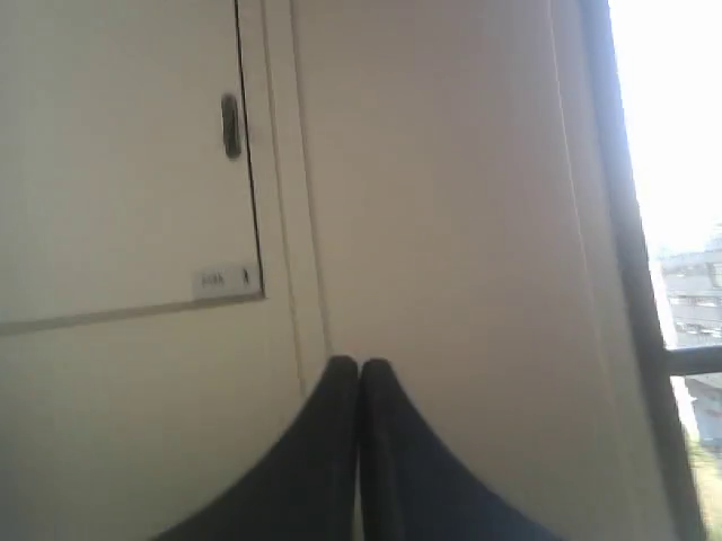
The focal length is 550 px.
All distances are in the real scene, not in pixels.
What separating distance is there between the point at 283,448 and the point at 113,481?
2.714 feet

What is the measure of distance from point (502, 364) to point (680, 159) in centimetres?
37.9

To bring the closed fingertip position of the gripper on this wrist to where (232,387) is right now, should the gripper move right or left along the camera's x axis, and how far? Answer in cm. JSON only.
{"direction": "left", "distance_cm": 17.7}

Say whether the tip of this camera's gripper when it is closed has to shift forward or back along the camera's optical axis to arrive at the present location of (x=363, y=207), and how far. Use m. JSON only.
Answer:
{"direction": "forward", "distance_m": 0.638}

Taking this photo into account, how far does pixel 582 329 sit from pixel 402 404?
0.691 meters

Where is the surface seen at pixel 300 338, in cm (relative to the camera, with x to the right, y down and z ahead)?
(-8.1, 12.4, 75.7)

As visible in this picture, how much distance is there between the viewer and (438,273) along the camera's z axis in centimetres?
74.7

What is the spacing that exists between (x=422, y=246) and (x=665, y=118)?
38.3 cm

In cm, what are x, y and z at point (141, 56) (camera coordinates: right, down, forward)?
(-30.3, -26.5, 77.7)

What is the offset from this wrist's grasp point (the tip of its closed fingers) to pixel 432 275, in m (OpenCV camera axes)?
(0.096, 0.004, 0.628)

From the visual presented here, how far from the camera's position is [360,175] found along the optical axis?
76.0 centimetres

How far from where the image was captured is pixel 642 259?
0.721 metres

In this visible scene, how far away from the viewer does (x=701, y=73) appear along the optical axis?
0.782 m

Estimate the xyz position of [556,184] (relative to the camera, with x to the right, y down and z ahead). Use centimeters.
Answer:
(26.0, -8.4, 74.0)

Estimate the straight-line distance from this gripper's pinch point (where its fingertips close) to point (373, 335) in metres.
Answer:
0.639

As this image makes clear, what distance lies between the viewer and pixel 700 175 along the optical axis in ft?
2.545

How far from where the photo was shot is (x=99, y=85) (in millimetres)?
780

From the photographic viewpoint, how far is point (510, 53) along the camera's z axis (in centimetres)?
76.2

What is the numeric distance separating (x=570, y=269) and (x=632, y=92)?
0.261 metres

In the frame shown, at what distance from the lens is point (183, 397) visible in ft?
2.543

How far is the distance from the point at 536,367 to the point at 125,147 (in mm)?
630

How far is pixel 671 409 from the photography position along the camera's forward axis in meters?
0.715
